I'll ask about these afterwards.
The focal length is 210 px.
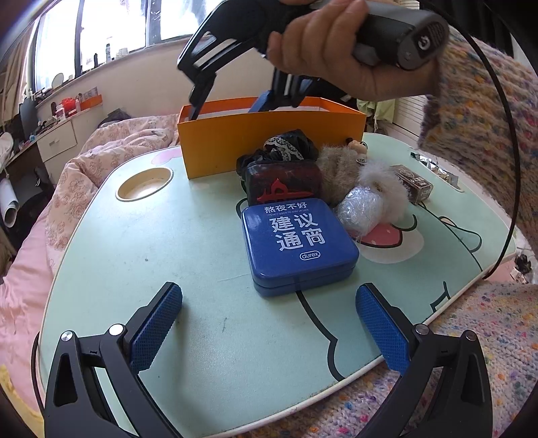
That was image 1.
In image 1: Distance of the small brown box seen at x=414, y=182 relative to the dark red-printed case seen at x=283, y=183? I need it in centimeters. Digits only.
15.8
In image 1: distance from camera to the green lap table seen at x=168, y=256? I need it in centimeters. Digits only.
13.8
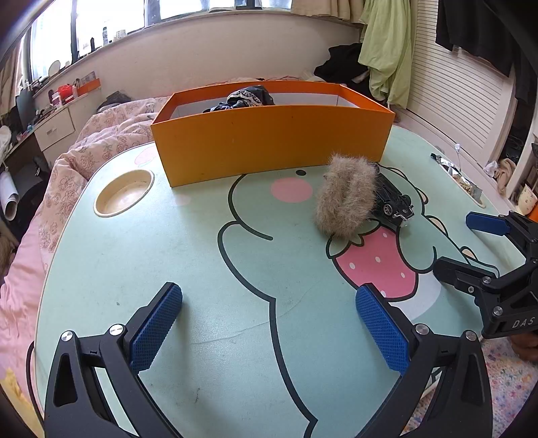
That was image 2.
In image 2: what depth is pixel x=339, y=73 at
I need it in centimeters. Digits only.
97.7
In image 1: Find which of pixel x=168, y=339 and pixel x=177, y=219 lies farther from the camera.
pixel x=177, y=219
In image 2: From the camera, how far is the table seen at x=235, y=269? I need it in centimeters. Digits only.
12.7
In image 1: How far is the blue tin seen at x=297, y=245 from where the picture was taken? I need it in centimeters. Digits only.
11.8
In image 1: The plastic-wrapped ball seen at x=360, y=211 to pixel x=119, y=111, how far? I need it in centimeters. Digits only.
154.8
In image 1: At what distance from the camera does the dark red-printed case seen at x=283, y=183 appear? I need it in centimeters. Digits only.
15.2
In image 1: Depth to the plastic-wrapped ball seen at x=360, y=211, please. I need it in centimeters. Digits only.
13.7
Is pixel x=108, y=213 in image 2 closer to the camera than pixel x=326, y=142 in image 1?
yes
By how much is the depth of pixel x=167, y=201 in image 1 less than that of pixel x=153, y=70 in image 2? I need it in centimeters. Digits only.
70.9
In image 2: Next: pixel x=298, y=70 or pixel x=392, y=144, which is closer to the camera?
pixel x=392, y=144
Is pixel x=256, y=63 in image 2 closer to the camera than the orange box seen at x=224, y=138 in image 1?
no
